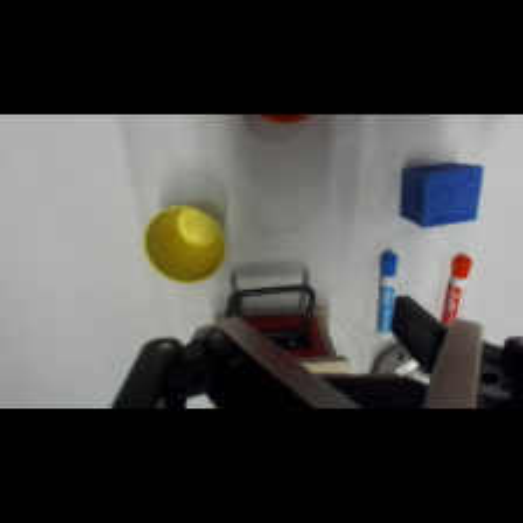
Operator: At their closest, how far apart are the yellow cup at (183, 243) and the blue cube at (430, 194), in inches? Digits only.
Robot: 7.7
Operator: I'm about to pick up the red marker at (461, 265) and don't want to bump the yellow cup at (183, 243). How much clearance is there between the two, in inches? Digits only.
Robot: 10.9
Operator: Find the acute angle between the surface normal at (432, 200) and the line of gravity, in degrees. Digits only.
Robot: 7
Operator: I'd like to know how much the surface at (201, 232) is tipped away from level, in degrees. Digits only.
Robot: 5
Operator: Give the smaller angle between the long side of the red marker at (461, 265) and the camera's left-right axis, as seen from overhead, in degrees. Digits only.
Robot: 88
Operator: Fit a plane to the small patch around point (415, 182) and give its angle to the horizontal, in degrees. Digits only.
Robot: 89
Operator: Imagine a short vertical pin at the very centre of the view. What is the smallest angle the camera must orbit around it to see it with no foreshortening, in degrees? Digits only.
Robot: 70
